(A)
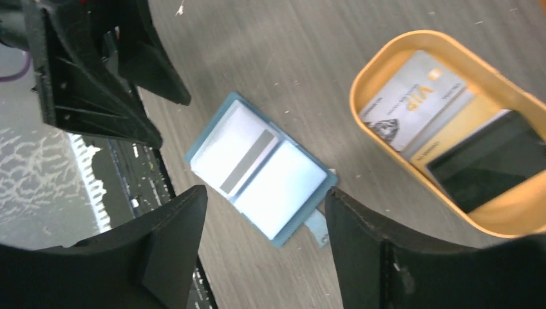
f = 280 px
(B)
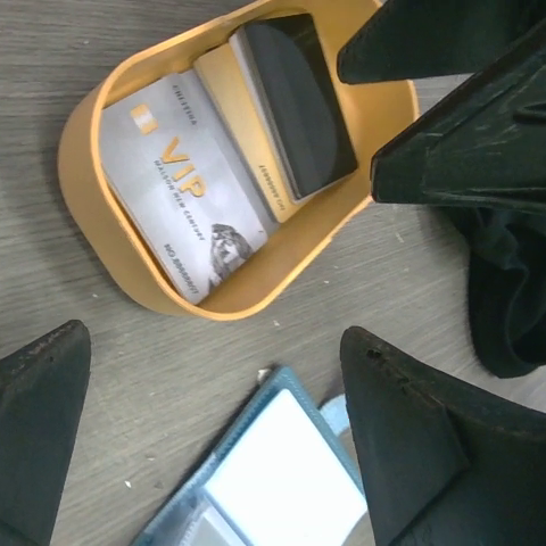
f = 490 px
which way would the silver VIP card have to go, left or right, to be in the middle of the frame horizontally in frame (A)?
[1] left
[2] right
1
